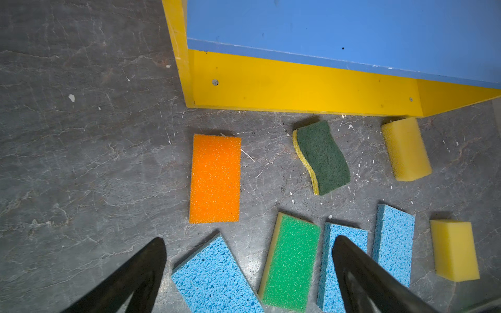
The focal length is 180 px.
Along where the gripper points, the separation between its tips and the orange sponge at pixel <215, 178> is 14.2 cm.
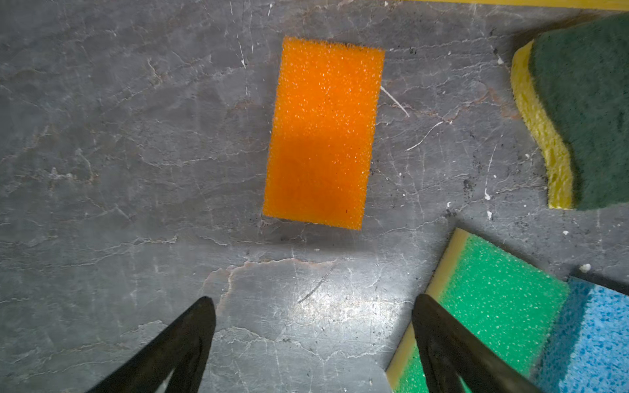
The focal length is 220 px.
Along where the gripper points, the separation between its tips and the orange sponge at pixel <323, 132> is 8.5 cm.
